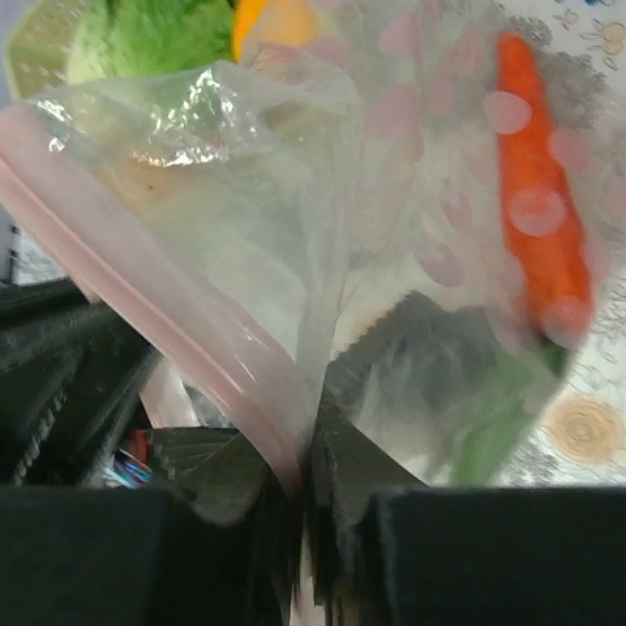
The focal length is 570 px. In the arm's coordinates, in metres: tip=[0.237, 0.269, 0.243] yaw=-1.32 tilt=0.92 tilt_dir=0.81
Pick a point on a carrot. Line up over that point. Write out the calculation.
Carrot: at (540, 209)
Spot straight below the gripper: (500, 314)
Gap right in the picture ≈ 0.013 m
Gap up in the picture ≈ 0.054 m
Picture right, in the arm's axes = (cos(yaw), sin(yaw)) = (cos(-1.32), sin(-1.32)) = (0.248, -0.969)
Picture up, in the arm's axes = (-sin(yaw), cos(yaw)) = (0.969, 0.248)
Move = gap right × picture right + gap up × picture up = 0.013 × (0.248, -0.969) + 0.054 × (0.969, 0.248) = (0.056, 0.001) m
New position = tip + move = (0.237, 0.269) + (0.056, 0.001) = (0.293, 0.270) m
Distance to move = √(0.056² + 0.001²) = 0.056 m
Lined up already (within 0.02 m)? 0.056 ≥ 0.02, so no
